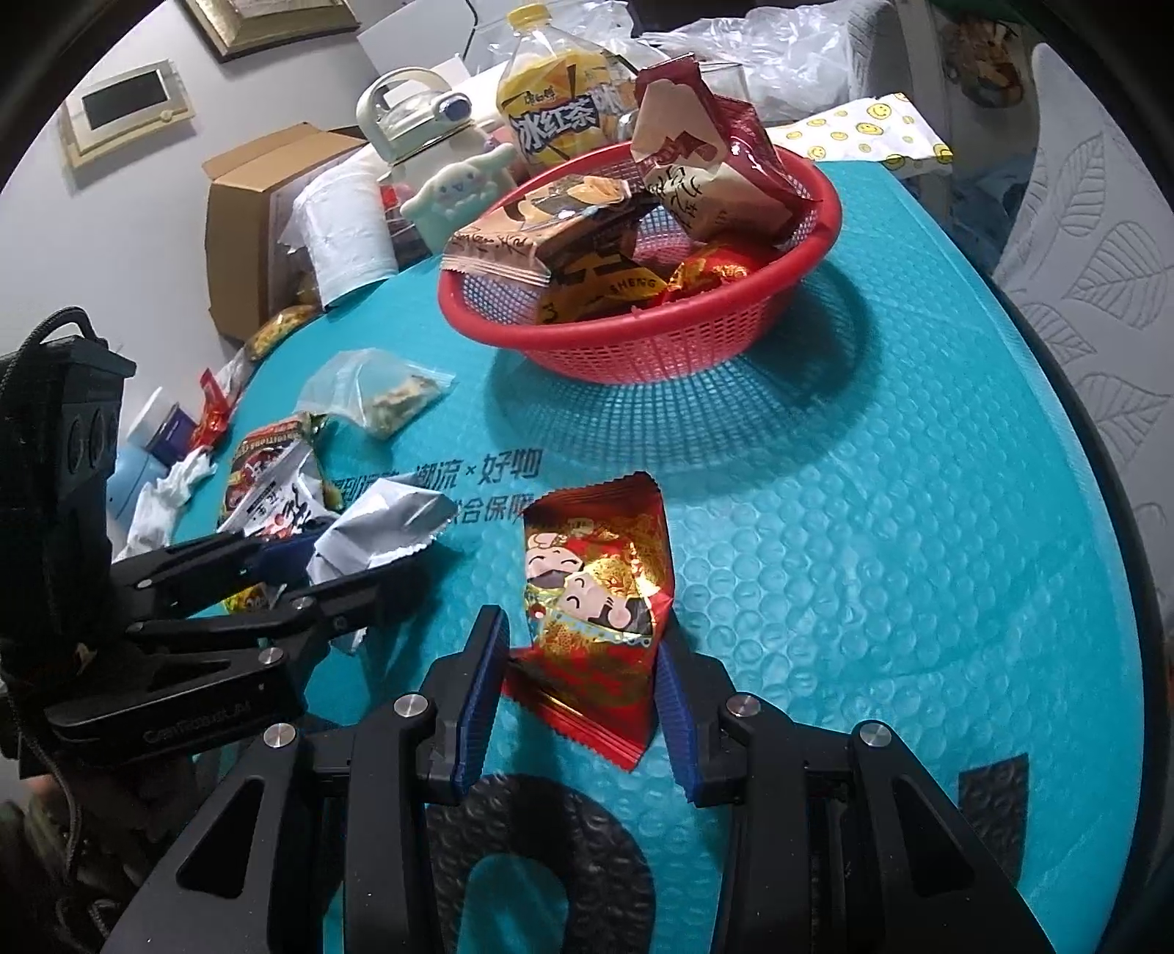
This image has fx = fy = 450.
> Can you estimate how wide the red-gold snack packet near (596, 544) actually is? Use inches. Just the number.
1.3
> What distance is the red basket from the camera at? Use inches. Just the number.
5.6
